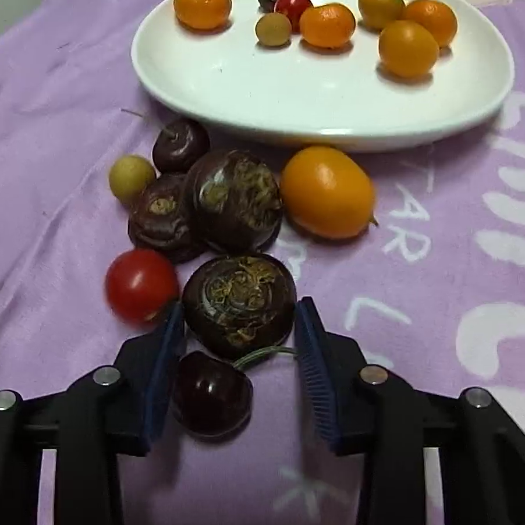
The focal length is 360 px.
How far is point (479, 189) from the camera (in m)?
0.15
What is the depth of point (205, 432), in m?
0.10
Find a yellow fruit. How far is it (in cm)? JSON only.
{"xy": [131, 179], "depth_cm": 15.9}
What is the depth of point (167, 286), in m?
0.13
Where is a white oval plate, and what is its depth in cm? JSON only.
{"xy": [246, 93], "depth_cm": 20.2}
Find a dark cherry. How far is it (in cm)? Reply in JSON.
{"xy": [210, 396], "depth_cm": 10.1}
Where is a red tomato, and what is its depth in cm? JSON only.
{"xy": [142, 286], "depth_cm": 12.2}
